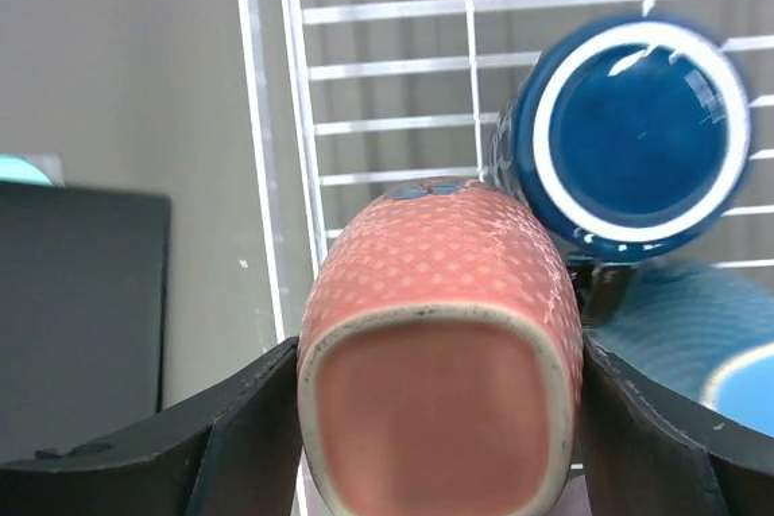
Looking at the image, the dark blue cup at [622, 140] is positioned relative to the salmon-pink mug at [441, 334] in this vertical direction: up.
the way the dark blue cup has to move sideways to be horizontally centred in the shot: left.
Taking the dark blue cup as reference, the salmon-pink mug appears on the left side in the photo.
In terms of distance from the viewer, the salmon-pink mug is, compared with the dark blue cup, closer.
